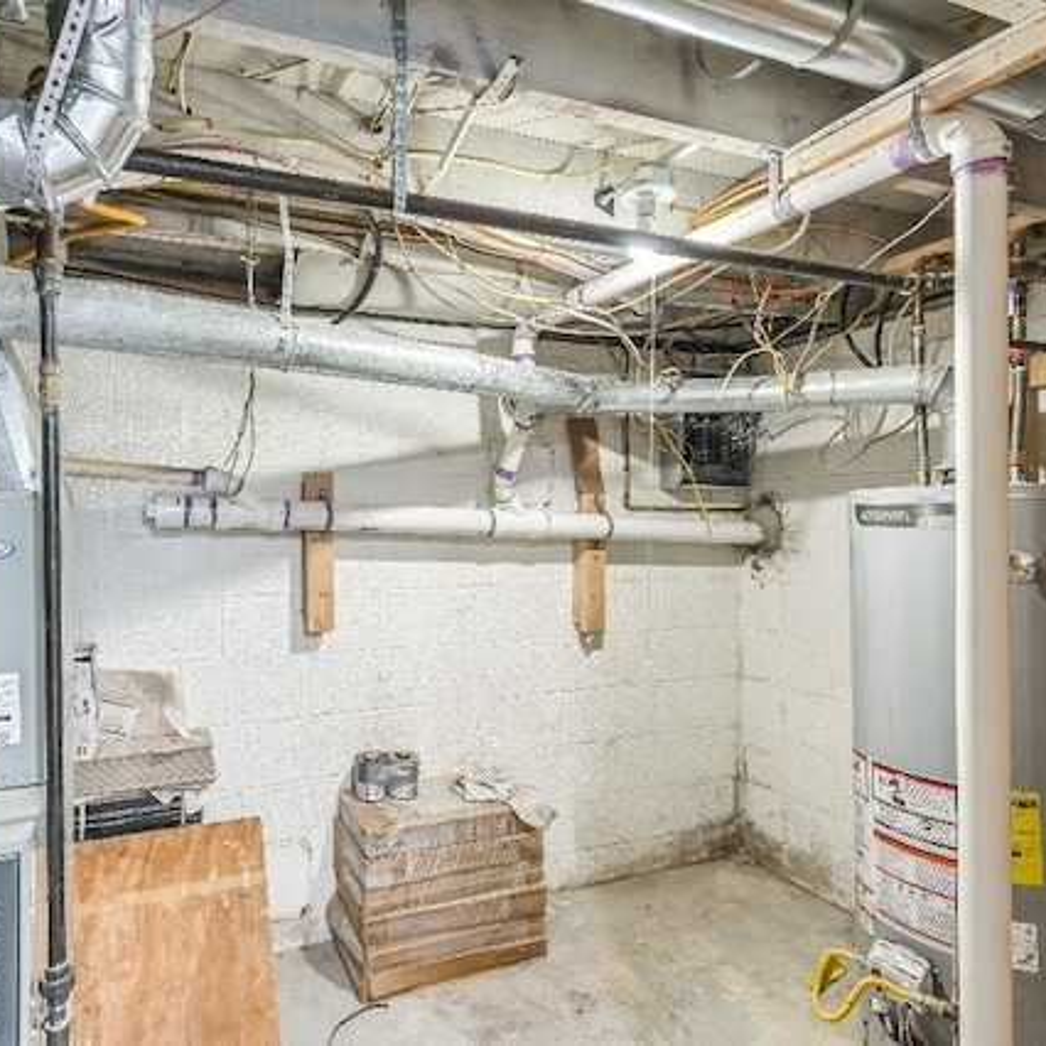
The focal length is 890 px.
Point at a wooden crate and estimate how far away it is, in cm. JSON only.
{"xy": [433, 890], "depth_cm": 212.8}
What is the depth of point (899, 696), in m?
1.518
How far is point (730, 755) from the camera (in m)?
2.889
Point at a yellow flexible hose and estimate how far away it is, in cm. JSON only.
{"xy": [855, 993], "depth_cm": 137.4}
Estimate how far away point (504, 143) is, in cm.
188.5
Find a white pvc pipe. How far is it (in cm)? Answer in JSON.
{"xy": [443, 521], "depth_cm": 236.3}
